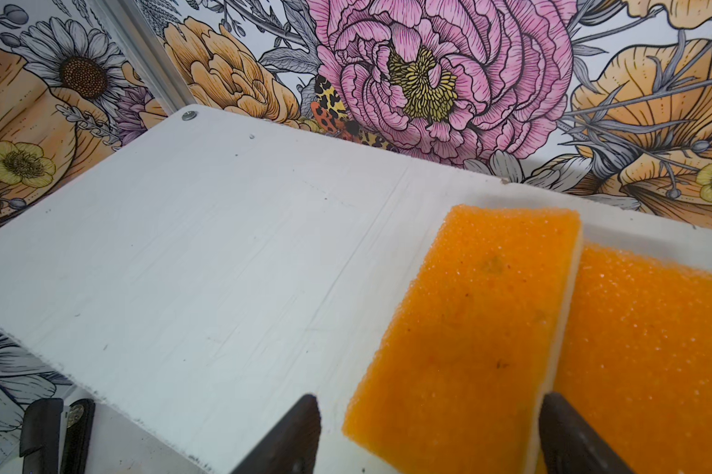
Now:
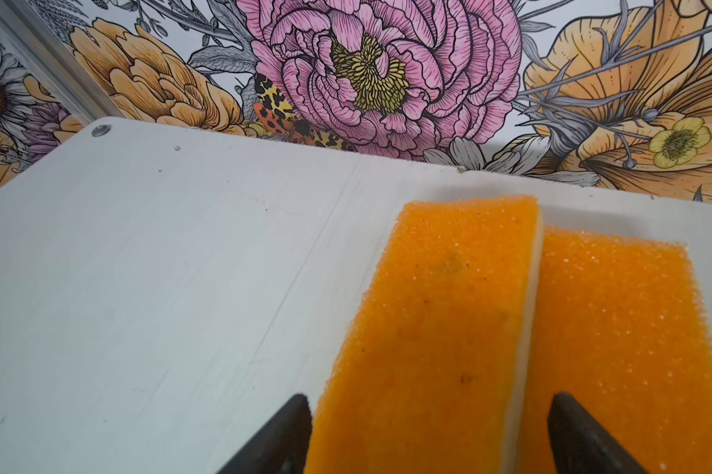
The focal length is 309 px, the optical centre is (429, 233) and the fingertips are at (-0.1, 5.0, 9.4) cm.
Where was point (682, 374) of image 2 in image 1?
[709, 394]
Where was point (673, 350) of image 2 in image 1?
[701, 371]
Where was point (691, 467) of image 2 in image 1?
out of view
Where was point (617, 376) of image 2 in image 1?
[644, 387]
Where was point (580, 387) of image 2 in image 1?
[606, 391]
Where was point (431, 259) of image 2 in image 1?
[475, 258]
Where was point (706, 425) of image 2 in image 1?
out of view
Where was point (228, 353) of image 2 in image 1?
[287, 319]
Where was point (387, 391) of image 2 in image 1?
[429, 367]
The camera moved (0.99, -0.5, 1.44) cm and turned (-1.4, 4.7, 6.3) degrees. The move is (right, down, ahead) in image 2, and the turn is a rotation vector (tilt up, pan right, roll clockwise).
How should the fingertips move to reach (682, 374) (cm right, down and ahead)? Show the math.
Same point in image 1: (709, 394)
Lens distortion: small
With the camera's turn undone = (709, 394) rotated by (1.4, -4.7, -6.3) degrees = (677, 346)
Parallax in y = 346 - 374 = -28 px
Pixels from centre = 346 - 233 = 113 px
Depth = (focal length * move down - pixels from centre * move ahead) / parallax = (309 * (-0.5) - 113 * 1.44) / (-28) = (-154.5 - 162.72) / (-28) = -317.22 / (-28) = 11.3 cm
Right of the camera ~ 9.3 cm
Down from the camera ~ 4.8 cm
From the fingertips = (right, down, depth) - fingertips = (9.3, 4.8, 11.3) - (-0.1, 5.0, 9.4) = (9.4, -0.2, 1.9) cm
Would closing now pinch that exact spot? no
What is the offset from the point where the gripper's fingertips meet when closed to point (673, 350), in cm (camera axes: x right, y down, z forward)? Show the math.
Same point in image 1: (701, 371)
Lens distortion: small
With the camera's turn undone = (701, 371) rotated by (1.4, -4.7, -6.3) degrees = (669, 326)
Parallax in y = 326 - 350 = -24 px
Pixels from centre = 326 - 233 = 93 px
Depth = (focal length * move down - pixels from centre * move ahead) / parallax = (309 * (-0.5) - 93 * 1.44) / (-24) = (-154.5 - 133.92) / (-24) = -288.42 / (-24) = 12.0 cm
Right of the camera ~ 9.5 cm
Down from the camera ~ 4.2 cm
From the fingertips = (right, down, depth) - fingertips = (9.5, 4.2, 12.0) - (-0.1, 5.0, 9.4) = (9.6, -0.8, 2.6) cm
Would closing now pinch that exact spot? no
